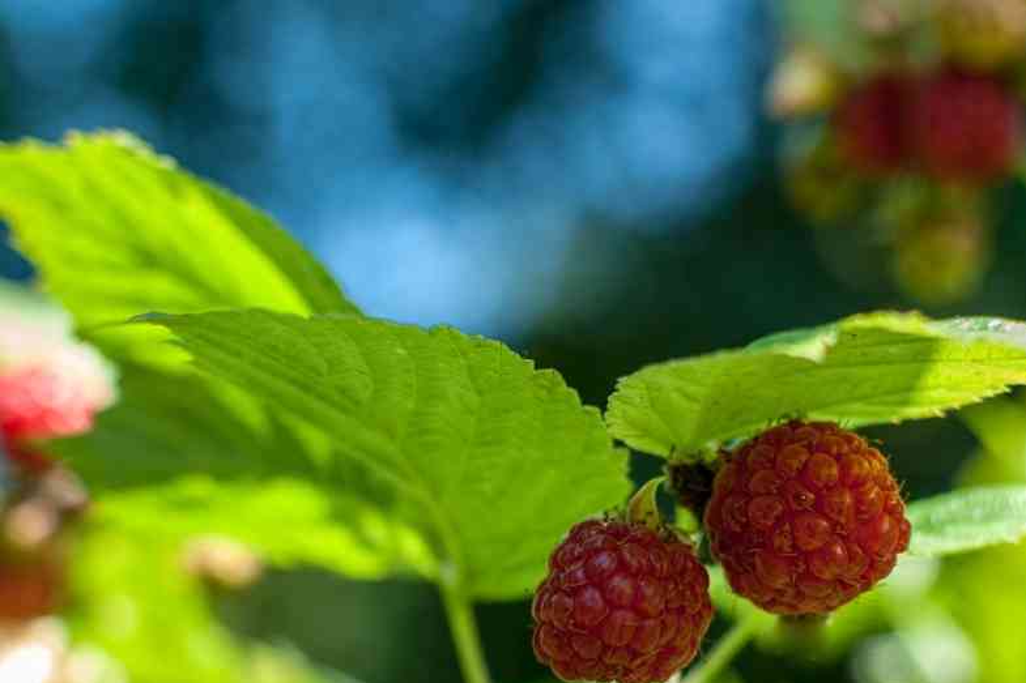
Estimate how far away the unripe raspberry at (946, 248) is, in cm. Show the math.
Edges: (941, 191), (941, 304)
True span ≈ 2.1 cm
Span in the image = 304 − 191 = 113 px
Focal length ≈ 2620 px
Distance = focal length × true span ÷ span in the image = 2620 × 2.1 ÷ 113 = 48.7 cm
